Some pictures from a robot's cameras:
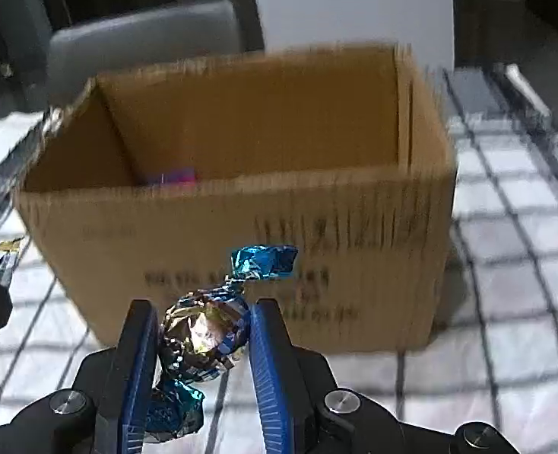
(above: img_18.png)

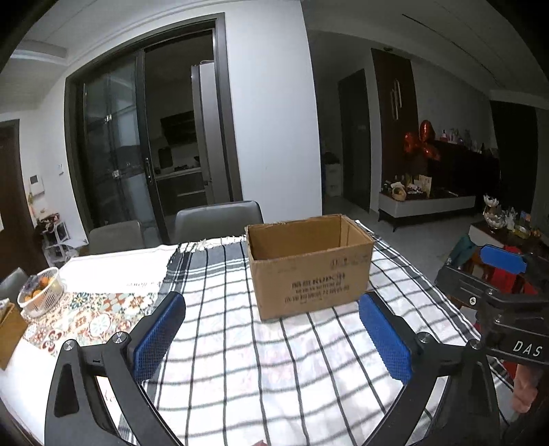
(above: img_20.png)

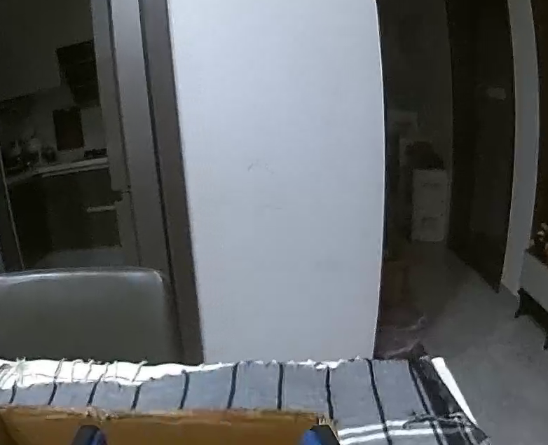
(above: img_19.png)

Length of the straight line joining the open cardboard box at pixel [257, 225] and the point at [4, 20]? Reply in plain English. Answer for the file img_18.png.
Looks like 1791 mm.

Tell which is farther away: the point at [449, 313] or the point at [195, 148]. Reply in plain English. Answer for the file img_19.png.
Farther: the point at [449, 313]

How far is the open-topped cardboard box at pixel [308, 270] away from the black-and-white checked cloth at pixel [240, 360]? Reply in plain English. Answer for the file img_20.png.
It comes to 204 mm.

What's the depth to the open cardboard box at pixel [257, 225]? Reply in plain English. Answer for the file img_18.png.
221 mm or so.

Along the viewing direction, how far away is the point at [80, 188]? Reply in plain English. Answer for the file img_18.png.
304 mm from the camera.

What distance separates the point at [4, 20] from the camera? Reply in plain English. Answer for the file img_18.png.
Maybe 1454 mm.

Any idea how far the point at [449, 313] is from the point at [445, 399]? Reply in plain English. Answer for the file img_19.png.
Best guess: 1953 mm.

